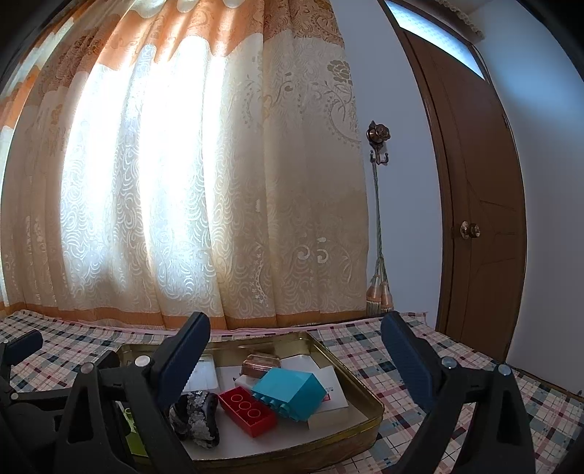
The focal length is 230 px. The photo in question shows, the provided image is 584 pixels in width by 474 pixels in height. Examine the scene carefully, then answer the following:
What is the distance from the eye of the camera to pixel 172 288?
400 millimetres

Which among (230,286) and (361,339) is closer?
(361,339)

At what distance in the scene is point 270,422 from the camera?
0.170 metres

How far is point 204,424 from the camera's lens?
0.484ft

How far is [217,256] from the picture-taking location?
1.387 feet

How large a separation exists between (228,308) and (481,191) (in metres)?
0.858

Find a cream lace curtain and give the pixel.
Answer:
[204, 182]

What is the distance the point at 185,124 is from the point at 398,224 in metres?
0.567

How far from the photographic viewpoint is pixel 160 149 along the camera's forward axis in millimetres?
357

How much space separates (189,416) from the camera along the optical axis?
15.1 cm

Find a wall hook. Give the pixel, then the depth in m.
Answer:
[380,139], 0.512 m

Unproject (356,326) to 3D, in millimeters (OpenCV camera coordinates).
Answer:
(129, 156, 440)

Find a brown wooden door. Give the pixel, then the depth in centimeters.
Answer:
[478,204], 56.6 centimeters

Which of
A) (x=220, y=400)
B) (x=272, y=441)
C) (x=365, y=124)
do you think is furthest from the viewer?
(x=365, y=124)

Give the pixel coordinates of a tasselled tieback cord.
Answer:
[380,255]

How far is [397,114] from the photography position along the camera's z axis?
54.1 cm

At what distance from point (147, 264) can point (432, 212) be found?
2.510 feet

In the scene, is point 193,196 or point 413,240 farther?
point 413,240

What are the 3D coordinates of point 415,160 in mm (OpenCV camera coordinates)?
(362, -273, 561)

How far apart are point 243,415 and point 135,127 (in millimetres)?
539

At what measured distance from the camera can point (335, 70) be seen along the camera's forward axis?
390mm
